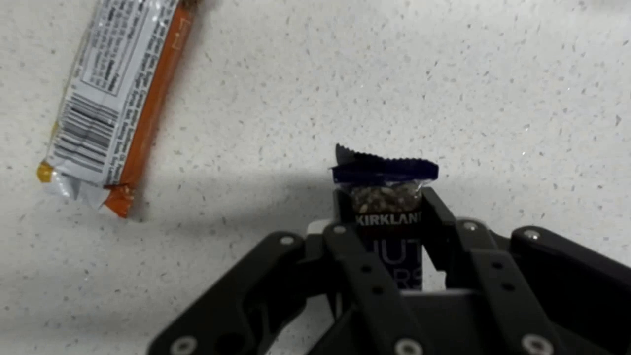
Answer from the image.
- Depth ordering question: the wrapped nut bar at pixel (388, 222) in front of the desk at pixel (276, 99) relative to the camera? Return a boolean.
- true
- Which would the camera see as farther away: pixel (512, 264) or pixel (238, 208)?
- pixel (238, 208)
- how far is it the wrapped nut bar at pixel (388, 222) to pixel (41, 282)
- 8.1 inches
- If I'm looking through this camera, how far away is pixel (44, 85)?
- 7.4 inches
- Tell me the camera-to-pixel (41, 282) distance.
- 8.3 inches
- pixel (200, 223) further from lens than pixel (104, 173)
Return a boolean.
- true
